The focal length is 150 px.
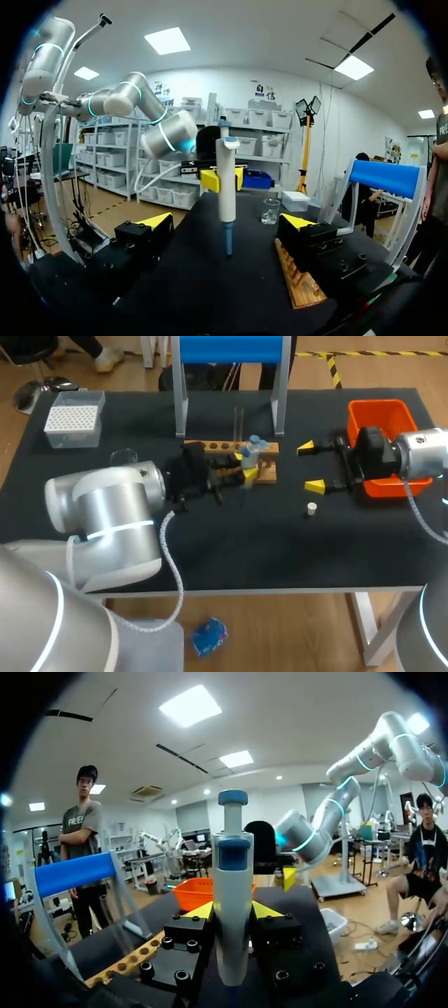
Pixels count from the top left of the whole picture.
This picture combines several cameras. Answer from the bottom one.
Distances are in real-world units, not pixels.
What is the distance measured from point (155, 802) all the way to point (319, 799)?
5696 millimetres

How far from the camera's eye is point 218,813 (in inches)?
222.40

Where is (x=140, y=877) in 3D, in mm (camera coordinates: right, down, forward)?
(-2954, 1028, 4174)

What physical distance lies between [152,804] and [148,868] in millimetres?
2262

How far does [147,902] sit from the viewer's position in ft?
7.49

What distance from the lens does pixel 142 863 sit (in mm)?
2788

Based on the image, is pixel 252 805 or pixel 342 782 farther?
pixel 252 805

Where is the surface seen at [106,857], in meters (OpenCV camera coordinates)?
(-0.342, 0.030, 0.303)

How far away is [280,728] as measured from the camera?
1738 mm

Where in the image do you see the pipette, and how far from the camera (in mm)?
(233,903), 77 mm

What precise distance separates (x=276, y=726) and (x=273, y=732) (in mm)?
164

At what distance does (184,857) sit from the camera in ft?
7.78

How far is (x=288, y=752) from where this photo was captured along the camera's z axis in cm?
254.0

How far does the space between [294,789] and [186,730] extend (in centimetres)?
424.5

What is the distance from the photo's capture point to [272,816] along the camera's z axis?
4.98 meters

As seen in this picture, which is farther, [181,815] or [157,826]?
[181,815]

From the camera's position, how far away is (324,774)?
3497 millimetres

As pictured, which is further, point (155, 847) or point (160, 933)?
point (155, 847)
